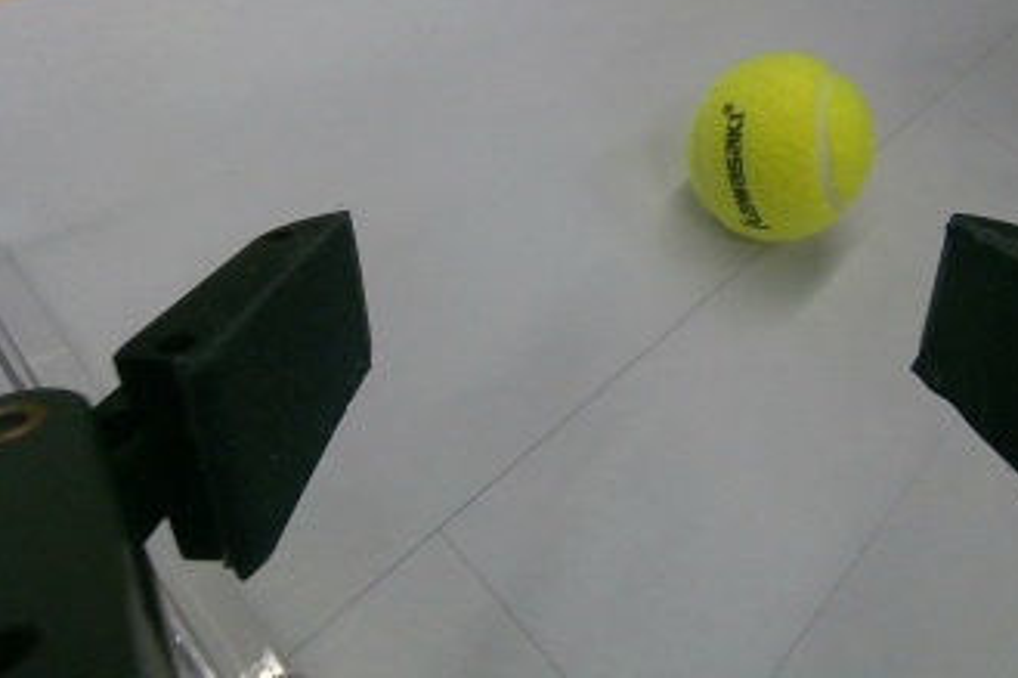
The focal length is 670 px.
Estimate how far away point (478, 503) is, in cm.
19.5
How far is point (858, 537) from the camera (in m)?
0.206
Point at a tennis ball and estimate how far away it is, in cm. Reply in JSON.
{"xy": [778, 153], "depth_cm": 21.9}
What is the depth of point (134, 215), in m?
0.232
